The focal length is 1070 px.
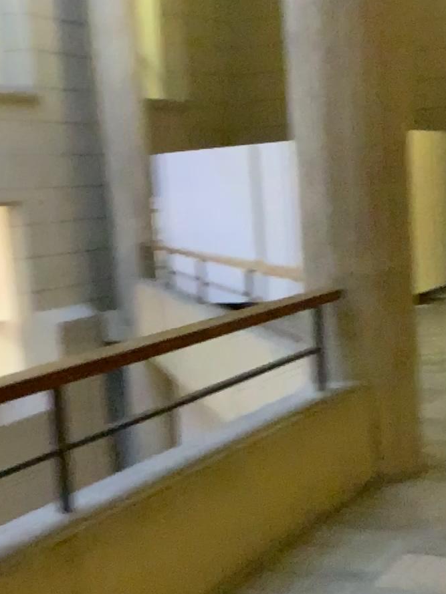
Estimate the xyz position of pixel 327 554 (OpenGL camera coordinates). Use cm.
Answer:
(40, -99, -403)

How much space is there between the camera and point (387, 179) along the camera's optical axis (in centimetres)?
494

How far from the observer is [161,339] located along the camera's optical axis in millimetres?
3451

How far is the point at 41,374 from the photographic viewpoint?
9.87 ft

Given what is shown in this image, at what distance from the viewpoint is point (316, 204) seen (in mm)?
4847

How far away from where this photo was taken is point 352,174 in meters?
4.82

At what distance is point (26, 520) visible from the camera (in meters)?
2.97

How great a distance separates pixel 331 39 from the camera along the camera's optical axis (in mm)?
4739

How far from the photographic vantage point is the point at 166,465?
3617 millimetres

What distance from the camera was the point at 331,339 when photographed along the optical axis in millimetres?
4853
